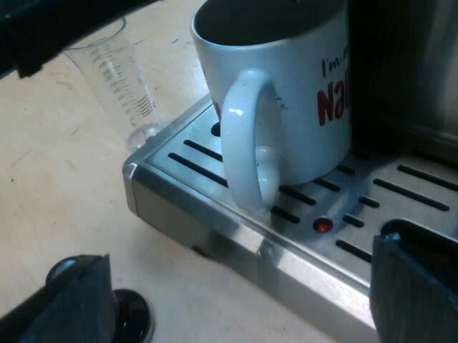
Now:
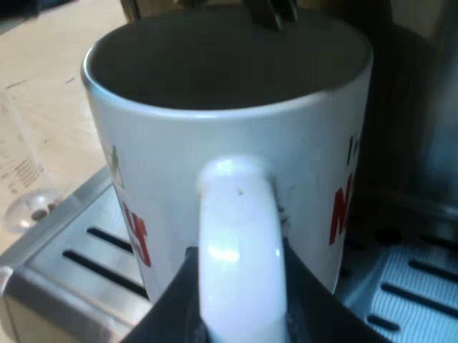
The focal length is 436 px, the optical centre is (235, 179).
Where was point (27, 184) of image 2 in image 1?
[143, 117]
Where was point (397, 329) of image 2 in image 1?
[377, 206]
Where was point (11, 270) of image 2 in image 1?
[136, 164]
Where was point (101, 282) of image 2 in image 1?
[190, 172]
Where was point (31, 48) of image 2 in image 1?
[145, 14]
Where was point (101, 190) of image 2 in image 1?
[193, 118]
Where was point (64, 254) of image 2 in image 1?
[169, 155]
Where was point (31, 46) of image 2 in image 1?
[145, 12]
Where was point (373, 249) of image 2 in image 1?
[374, 159]
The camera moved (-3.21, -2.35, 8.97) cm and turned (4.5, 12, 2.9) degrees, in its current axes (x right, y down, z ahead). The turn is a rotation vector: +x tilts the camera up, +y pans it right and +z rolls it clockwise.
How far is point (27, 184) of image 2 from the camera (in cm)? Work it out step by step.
Same point in image 1: (143, 117)
Lens distortion: small
Without the rotation = (143, 117) rotated by (-4.5, -12, -2.9) degrees = (40, 156)
Shift in y = 156 - 184 = -28 px
Pixels from centre = 156 - 179 = -23 px
Depth = (focal length * move down - pixels from centre * move ahead) / shift = (436 * (-2.35) - (-23) * 8.97) / (-28) = (-1024.6 - (-206.31)) / (-28) = -818.29 / (-28) = 29.2 cm
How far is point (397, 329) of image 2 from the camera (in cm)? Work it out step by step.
Same point in image 1: (377, 206)
Lens distortion: small
Without the rotation = (377, 206) rotated by (-4.5, -12, -2.9) degrees = (284, 234)
Shift in x = 284 - 397 = -113 px
Pixels from centre = 284 - 235 = 49 px
Depth = (focal length * move right - pixels from centre * move ahead) / shift = (436 * (-3.21) - 49 * 8.97) / (-113) = (-1399.56 - 439.53) / (-113) = -1839.09 / (-113) = 16.3 cm
